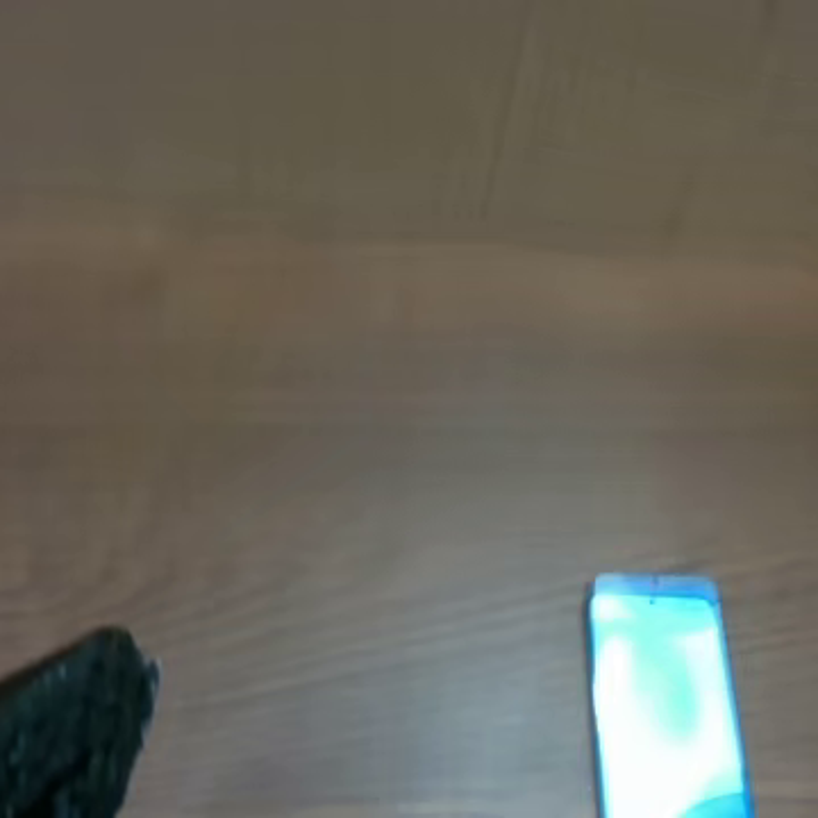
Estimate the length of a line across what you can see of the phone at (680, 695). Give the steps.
Real size ≈ 7.8 cm
Endpoints: (591, 703), (733, 691)
Size in the image = √((733 − 591)² + (703 − 691)²) = 143 px
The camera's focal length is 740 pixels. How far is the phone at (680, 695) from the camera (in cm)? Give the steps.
Distance = focal length × real size / size in the image = 740 × 7.8 / 143 = 40.4 cm
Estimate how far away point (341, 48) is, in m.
0.432
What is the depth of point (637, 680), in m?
0.386
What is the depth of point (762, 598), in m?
0.432
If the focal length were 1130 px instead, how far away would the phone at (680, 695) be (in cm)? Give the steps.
Distance = focal length × real size / size in the image = 1130 × 7.8 / 143 = 61.6 cm
